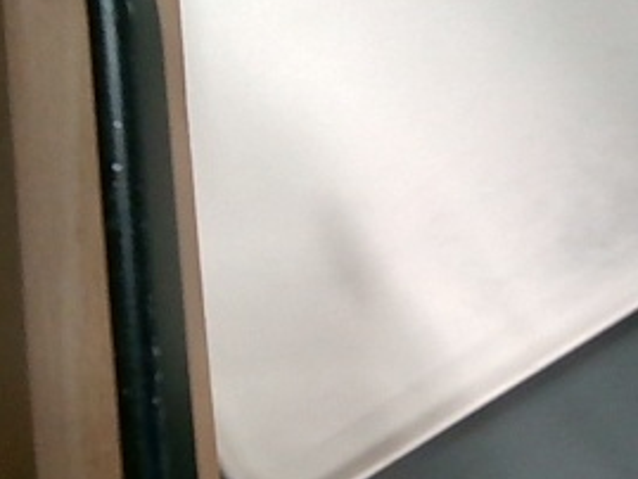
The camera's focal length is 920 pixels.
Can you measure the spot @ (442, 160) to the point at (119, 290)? approximately 288 millimeters
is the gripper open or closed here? Can't tell, no gripper fingers are clearly identifiable in this view.
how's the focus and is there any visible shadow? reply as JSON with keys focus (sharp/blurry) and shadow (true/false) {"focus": "blurry", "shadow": true}
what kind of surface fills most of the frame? A smooth, plain off-white surface with a faint grey shadow on it.
